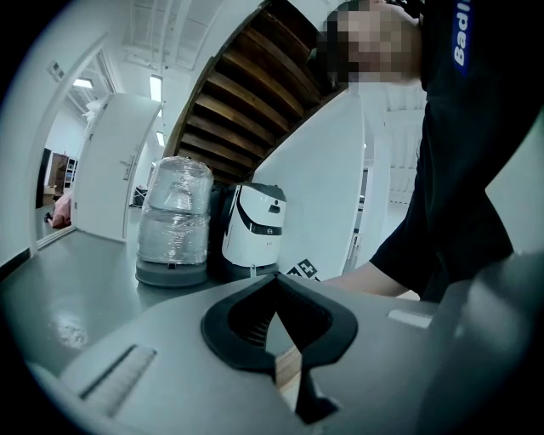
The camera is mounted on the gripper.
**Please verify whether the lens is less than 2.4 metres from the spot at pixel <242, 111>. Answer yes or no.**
yes

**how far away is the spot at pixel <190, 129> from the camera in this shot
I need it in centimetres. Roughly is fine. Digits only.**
131

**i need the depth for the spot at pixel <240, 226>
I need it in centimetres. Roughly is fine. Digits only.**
119

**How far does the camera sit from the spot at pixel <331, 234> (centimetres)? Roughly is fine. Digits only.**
115

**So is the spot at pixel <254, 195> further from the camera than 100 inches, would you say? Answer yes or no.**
no

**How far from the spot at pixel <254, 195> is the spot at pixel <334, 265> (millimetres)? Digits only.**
993

